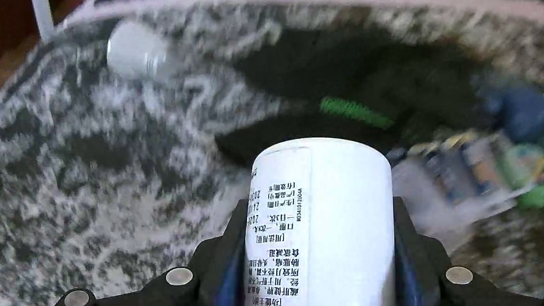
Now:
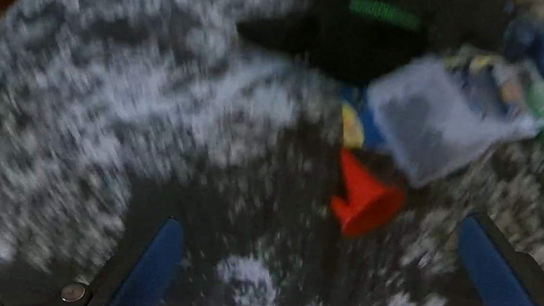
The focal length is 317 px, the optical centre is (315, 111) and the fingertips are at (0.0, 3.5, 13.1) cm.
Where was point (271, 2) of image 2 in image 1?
[243, 107]
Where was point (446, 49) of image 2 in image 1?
[420, 141]
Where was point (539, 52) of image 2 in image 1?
[507, 116]
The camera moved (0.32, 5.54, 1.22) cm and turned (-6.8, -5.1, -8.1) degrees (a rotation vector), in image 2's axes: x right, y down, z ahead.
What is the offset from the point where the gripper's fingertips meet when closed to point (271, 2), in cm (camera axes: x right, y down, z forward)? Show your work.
Same point in image 1: (243, 107)
Lens distortion: too large to triangulate
Depth by eye ≈ 27.1 cm
Right of the camera ≈ -3.9 cm
Down from the camera ≈ -9.8 cm
From the fingertips = (right, down, depth) - fingertips = (-3.9, -9.8, 27.1) - (0.0, 3.5, 13.1) = (-3.9, -13.3, 14.0) cm
If I closed now, would that point be between the fingertips? no
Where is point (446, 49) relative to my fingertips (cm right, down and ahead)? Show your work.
Same point in image 1: (420, 141)
Lens distortion: too large to triangulate
Depth by eye ≈ 21.8 cm
Right of the camera ≈ 9.8 cm
Down from the camera ≈ -4.6 cm
From the fingertips = (right, down, depth) - fingertips = (9.8, -4.6, 21.8) - (0.0, 3.5, 13.1) = (9.8, -8.1, 8.7) cm
If I closed now, would that point be between the fingertips? no
